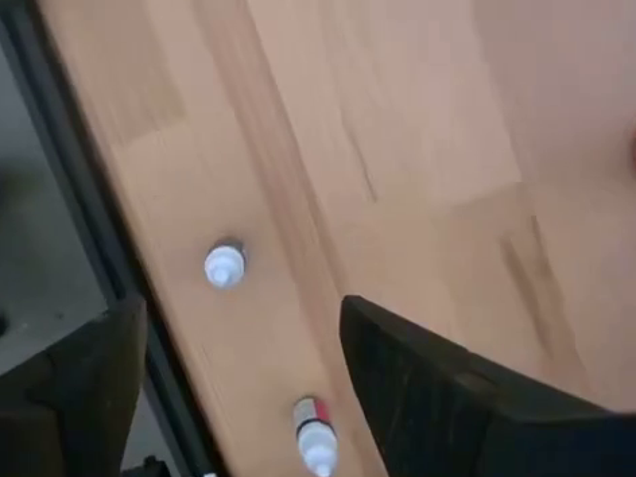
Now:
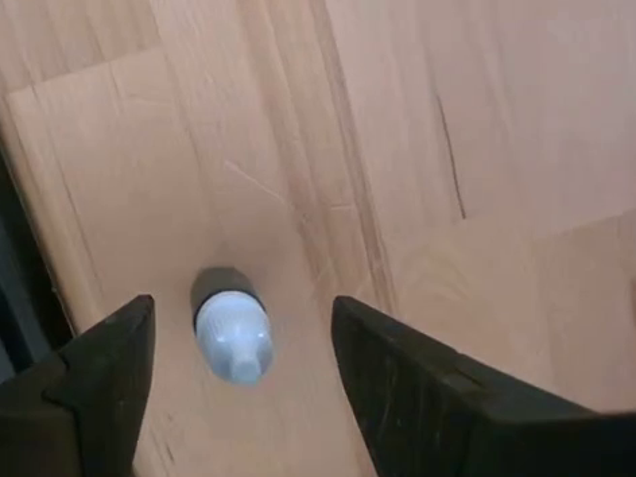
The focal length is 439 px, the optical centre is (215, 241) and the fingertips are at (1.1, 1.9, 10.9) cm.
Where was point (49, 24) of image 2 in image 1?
[129, 110]
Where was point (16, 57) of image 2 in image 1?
[113, 126]
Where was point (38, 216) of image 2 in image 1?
[129, 221]
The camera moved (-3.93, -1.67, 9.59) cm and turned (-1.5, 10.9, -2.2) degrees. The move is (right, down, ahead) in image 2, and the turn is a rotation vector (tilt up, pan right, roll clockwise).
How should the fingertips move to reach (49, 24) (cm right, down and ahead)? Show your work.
In image 1: (129, 110)
Lens distortion: small
Corrected for the turn = (129, 110) rotated by (1.5, -10.9, 2.2) degrees = (42, 84)
Parallax in y = 84 − 24 = 60 px
Pixels from centre = 84 − 241 = -157 px
Depth = (focal length × move down − pixels from centre × move ahead) ÷ parallax = (439 × (-1.67) − (-157) × 9.59) ÷ 60 = (-733.13 − (-1505.63)) ÷ 60 = 772.5 ÷ 60 = 12.9 cm
Right of the camera = (x − centre x) × depth ÷ focal length = (49 − 215) × 12.9 ÷ 439 = -4.9 cm
Down from the camera = (y − centre y) × depth ÷ focal length = (24 − 241) × 12.9 ÷ 439 = -6.4 cm
Offset = (right, down, depth) − fingertips = (-4.9, -6.4, 12.9) − (1.1, 1.9, 10.9) = (-6.0, -8.3, 2.0) cm
Between the fingers? no
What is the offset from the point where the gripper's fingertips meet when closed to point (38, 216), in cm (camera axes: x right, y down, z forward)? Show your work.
In image 1: (129, 221)
Lens distortion: small, but the shift is too small to rely on once the turn is undone
Depth ≈ 13.1 cm
Right of the camera = (x − centre x) × depth ÷ focal length = (38 − 215) × 13.1 ÷ 439 = -5.3 cm
Down from the camera = (y − centre y) × depth ÷ focal length = (216 − 241) × 13.1 ÷ 439 = -0.7 cm
Offset = (right, down, depth) − fingertips = (-5.3, -0.7, 13.1) − (1.1, 1.9, 10.9) = (-6.4, -2.6, 2.2) cm
Between the fingers? no
